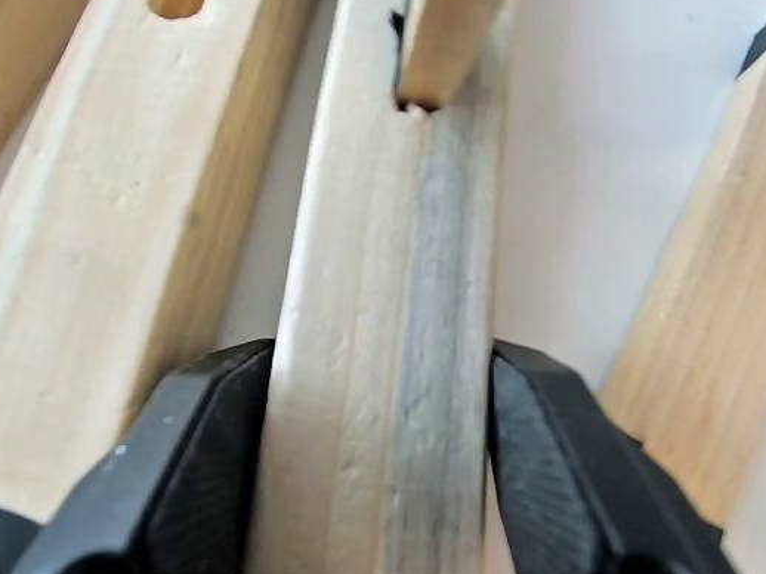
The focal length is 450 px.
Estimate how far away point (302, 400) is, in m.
0.08
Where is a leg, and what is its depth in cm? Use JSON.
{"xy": [389, 224], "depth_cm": 8.4}
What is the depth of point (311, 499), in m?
0.07
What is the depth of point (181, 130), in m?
0.09
